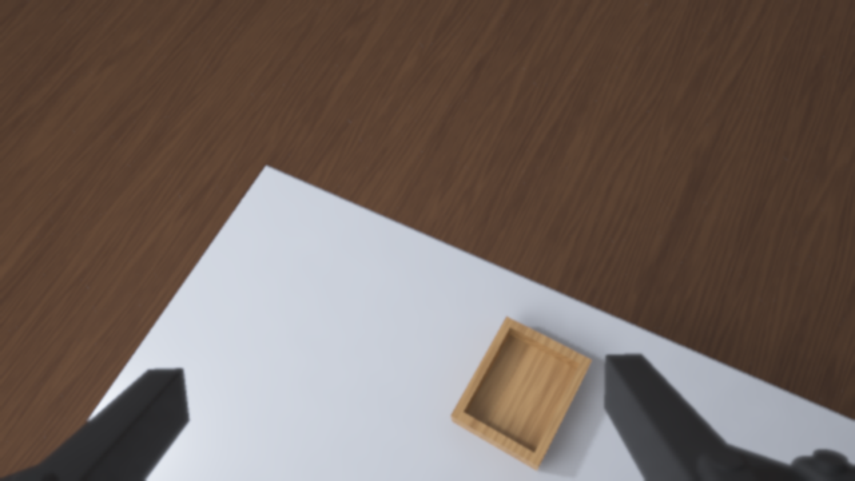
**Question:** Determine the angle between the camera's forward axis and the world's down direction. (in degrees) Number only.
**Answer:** 26

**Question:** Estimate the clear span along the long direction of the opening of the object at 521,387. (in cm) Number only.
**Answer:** 7.0

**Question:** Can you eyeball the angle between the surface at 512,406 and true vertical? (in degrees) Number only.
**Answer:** 90

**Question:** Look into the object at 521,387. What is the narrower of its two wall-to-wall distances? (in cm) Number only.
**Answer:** 5.5

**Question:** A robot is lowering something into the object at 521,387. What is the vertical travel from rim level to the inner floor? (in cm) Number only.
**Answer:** 1.7

